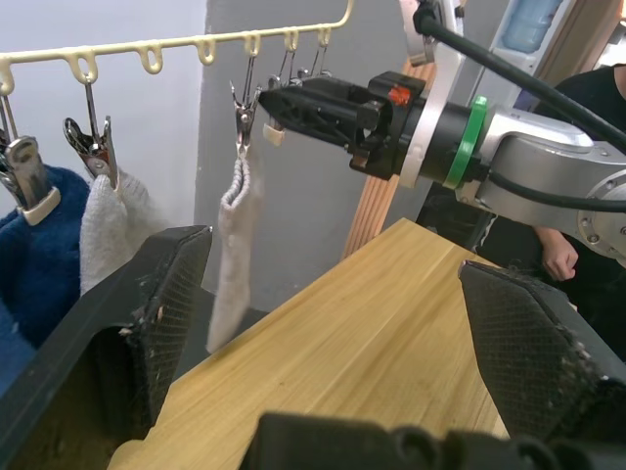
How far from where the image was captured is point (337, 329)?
0.420 metres

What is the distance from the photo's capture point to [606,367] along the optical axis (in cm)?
6.1

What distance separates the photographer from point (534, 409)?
0.238ft

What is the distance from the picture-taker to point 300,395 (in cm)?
34.6

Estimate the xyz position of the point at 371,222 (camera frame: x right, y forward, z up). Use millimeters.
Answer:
(90, 575, 23)

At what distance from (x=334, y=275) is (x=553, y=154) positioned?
331 millimetres

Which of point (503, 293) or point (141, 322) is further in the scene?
point (503, 293)

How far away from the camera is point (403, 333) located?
1.390 ft

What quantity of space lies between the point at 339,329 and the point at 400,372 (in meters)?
0.077

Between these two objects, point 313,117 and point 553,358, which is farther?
point 313,117

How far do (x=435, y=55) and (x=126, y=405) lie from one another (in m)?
0.223

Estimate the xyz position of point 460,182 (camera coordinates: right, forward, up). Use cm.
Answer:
(9.0, 23.2, 3.4)

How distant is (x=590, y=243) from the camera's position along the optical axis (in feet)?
0.716

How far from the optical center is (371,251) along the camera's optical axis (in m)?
0.561

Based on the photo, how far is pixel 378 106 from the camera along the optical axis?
21.9 cm

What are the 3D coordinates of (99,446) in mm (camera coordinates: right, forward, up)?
(-34, 63, -34)

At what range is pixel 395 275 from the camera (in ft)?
1.686

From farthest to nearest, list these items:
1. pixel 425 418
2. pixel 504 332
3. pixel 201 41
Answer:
1. pixel 425 418
2. pixel 201 41
3. pixel 504 332

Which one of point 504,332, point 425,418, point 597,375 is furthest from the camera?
point 425,418

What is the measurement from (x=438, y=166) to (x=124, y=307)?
0.204m

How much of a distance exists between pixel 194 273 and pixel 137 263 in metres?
0.017
